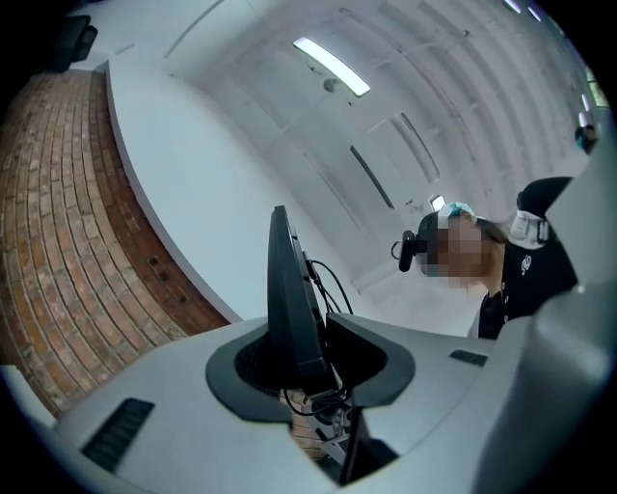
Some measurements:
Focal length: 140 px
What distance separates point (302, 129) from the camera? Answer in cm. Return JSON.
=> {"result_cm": 162.1}
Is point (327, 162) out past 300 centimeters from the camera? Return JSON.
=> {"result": false}
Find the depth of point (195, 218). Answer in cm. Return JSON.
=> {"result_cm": 55.3}
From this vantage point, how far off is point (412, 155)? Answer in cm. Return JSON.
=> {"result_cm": 120.8}
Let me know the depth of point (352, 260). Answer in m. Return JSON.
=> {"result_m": 2.104}
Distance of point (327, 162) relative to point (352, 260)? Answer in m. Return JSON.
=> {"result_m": 1.413}
